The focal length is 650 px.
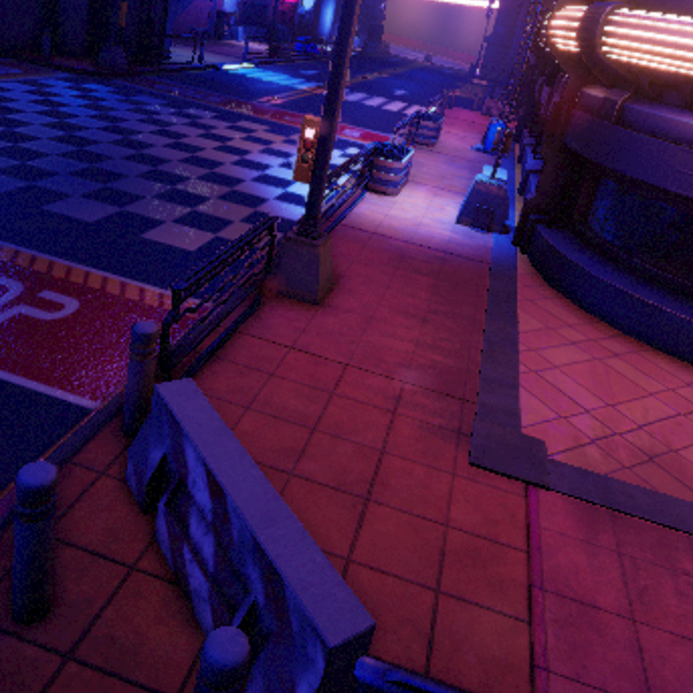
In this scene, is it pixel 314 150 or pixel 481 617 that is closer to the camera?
pixel 481 617

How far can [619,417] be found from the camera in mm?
7964

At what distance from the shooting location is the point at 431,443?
22.3ft

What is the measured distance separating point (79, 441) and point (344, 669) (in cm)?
318

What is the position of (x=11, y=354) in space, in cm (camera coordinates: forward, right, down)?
(701, -354, 2)

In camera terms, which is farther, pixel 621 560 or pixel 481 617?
pixel 621 560

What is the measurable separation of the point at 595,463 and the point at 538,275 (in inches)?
218

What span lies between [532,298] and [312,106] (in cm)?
1792

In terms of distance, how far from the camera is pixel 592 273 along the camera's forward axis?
10507 mm

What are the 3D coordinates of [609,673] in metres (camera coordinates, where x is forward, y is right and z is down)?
(4.91, 1.82, 2.19)

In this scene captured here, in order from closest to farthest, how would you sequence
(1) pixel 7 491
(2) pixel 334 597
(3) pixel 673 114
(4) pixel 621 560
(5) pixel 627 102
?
(2) pixel 334 597, (1) pixel 7 491, (4) pixel 621 560, (3) pixel 673 114, (5) pixel 627 102

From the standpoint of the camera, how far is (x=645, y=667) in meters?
5.02

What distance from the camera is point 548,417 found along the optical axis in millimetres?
7649

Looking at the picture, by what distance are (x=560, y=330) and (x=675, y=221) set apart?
2585 mm

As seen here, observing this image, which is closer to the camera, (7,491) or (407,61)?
(7,491)

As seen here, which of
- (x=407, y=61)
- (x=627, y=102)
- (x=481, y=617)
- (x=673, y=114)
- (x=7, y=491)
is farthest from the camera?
(x=407, y=61)

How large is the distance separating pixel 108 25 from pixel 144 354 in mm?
23596

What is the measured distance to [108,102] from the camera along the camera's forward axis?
18693mm

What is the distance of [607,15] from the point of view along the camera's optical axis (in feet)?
29.6

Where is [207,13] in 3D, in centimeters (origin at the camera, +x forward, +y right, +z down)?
(3994, -929, -2222)

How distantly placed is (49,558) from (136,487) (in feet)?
3.71

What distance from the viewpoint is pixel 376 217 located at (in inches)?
516

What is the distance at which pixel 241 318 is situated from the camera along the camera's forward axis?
8.08 meters
